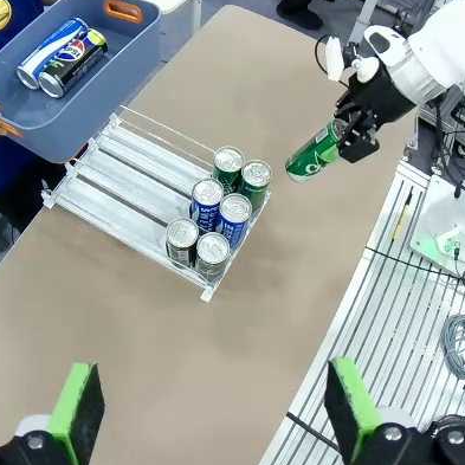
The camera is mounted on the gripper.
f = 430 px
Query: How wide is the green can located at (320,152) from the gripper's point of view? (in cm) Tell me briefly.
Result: Maybe 4.9 cm.
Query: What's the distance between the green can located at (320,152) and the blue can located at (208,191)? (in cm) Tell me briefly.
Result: 18.8 cm
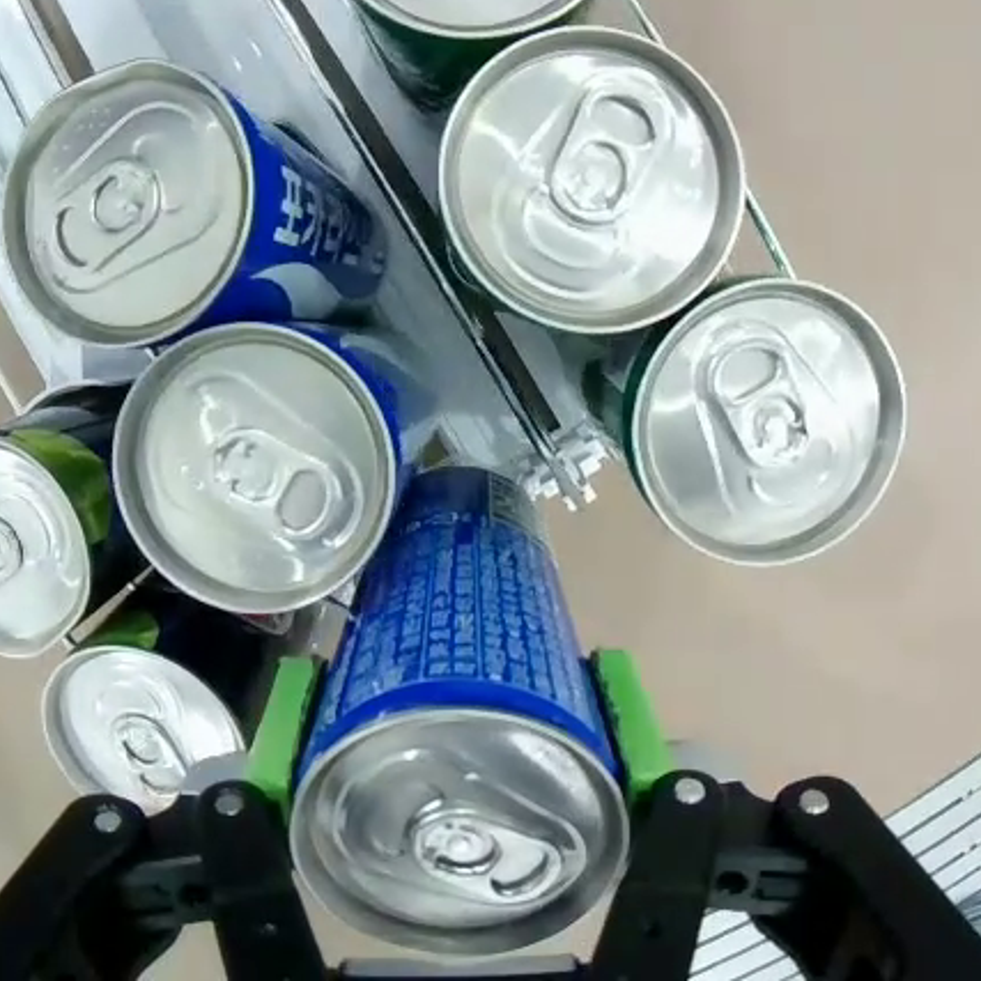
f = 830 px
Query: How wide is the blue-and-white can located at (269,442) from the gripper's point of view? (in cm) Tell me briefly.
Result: Maybe 5.2 cm.
